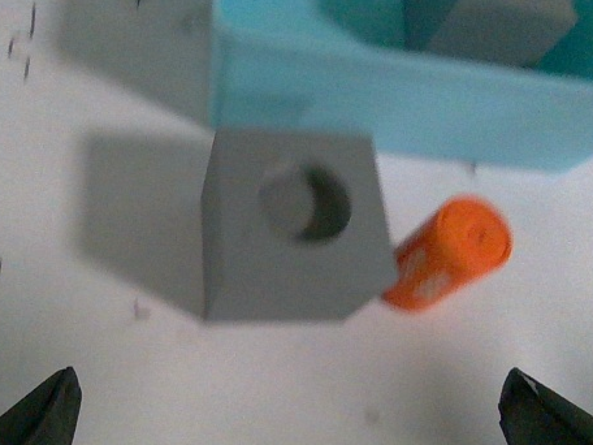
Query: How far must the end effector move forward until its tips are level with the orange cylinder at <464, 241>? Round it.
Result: 17 cm
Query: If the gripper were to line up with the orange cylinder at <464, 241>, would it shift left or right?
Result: Right
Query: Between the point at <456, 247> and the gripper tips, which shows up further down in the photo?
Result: The gripper tips
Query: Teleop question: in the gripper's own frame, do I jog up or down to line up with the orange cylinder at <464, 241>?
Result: Down
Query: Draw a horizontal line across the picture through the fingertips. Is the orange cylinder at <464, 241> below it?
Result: No
